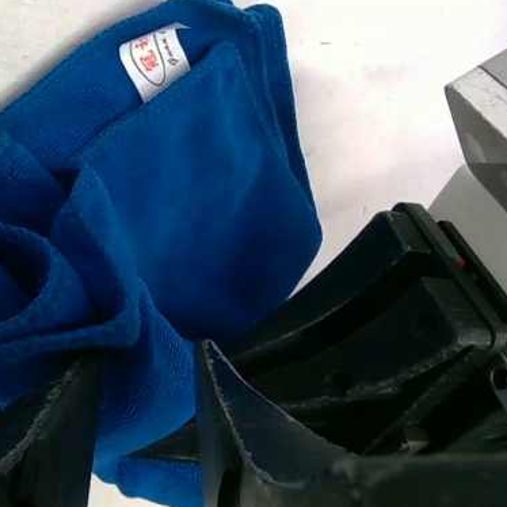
I need to line up with the blue towel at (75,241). How far sideways?
Probably 2 cm to the left.
The small white tag: nearer than 4 cm to the end effector's fingertips? Return a boolean.
False
What's the forward offset of the blue towel from the fingertips along the tool axis?
Estimated 2 cm.
